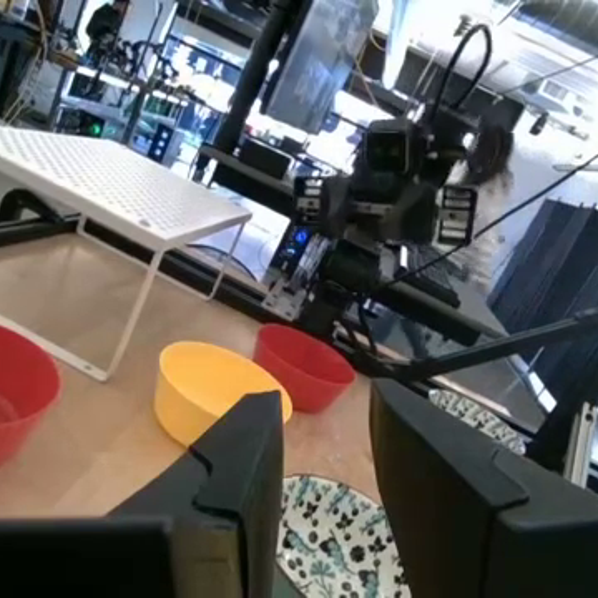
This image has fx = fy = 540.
Q: Check whether the patterned bowl at (338,553) lies right of the TCP. Write 1 for yes and 0 for no.
A: 1
Q: Check whether the yellow bowl at (208,376) lies right of the TCP. Write 1 for yes and 0 for no.
A: 0
Q: How far forward is the yellow bowl at (208,376), measured from the fingertips along where the gripper points?
A: 341 millimeters
Q: What's the remaining forward stroke to the patterned bowl at (338,553)?
A: 179 millimeters
Q: In the eye-in-hand camera, how far vertically is the patterned bowl at (338,553) from the gripper's approach line?
A: down by 220 millimeters
